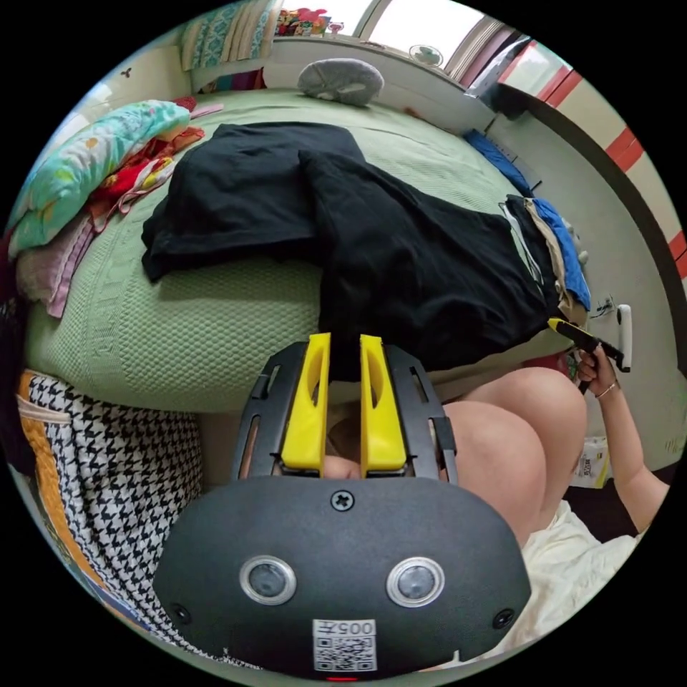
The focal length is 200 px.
whats closer to the camera the point at (423, 207) or the point at (240, 332)

point at (240, 332)

What's the z-distance of the point at (268, 202) from the camera in cm?

21.4

depth from camera for the point at (304, 187)
I need it in cm.

23.4

Give the 3D distance separating the point at (240, 332) and the point at (323, 232). I need it in cm.

14.9

Depth reading at the point at (323, 232) in cm?

20.2

What's the length of the vector from the point at (304, 187) to the point at (268, 202) in cm?

6.1

The point at (274, 268) to the point at (318, 177), how far in cm?

14.3

